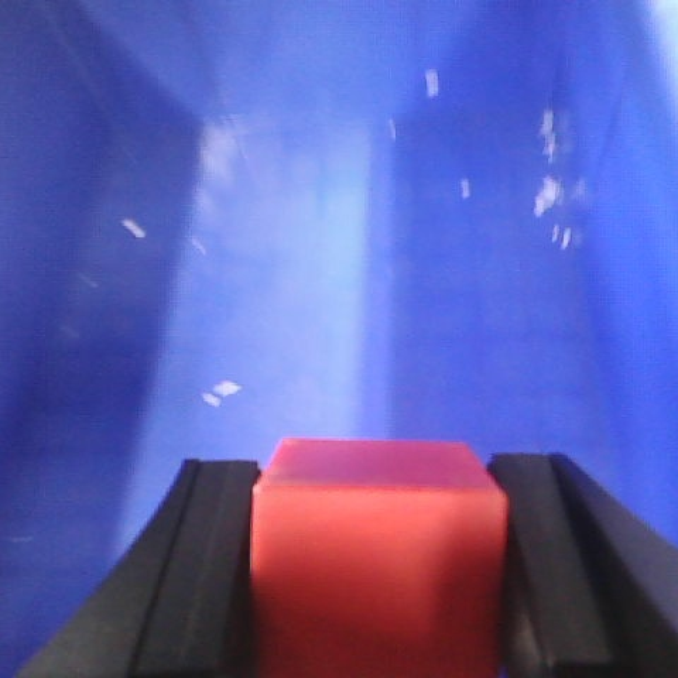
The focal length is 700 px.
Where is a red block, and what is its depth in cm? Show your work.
Location: (377, 537)
Edges: (252, 558), (503, 558)
Size in the image = 503 − 252 = 251 px
True size ≈ 3.3 cm
Depth = focal length × true size ÷ size in the image = 700 × 3.3 ÷ 251 = 9.2 cm
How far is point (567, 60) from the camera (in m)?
0.44
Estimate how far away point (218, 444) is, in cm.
37.7
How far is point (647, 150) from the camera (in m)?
0.29
